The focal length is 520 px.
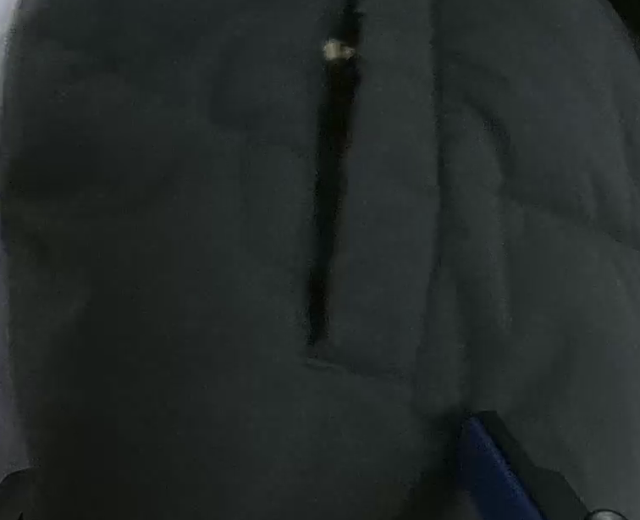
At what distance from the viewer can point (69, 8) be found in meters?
0.079

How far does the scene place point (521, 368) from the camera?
0.134m

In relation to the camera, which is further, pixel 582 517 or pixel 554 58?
pixel 554 58

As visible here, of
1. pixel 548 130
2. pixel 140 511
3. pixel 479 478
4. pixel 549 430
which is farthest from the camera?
pixel 548 130

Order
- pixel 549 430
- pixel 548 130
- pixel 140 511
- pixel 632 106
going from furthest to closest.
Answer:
pixel 632 106 → pixel 548 130 → pixel 549 430 → pixel 140 511

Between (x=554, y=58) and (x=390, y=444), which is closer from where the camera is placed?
(x=390, y=444)

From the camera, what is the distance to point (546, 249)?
0.151 metres

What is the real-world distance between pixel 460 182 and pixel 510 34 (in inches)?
2.98

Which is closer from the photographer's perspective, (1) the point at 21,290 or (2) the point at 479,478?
(1) the point at 21,290

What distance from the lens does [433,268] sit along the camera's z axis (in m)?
0.125

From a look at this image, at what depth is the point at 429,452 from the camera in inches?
4.36

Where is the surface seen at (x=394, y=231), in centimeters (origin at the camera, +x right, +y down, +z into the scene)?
(1.7, -0.7, 11.9)

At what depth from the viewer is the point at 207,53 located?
10.0 cm

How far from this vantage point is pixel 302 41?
11.6cm

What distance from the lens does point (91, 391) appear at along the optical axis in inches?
3.01

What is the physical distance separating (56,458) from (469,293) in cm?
10.3

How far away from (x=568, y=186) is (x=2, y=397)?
0.602ft

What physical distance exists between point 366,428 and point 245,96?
0.073 m

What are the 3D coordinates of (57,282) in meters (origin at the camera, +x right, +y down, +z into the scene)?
(-0.043, 0.004, 0.079)

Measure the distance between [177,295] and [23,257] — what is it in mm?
28

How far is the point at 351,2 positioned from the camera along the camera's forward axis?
0.131 metres

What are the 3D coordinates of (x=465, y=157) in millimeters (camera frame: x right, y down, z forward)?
(41, -28, 140)

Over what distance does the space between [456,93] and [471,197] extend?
0.111 feet
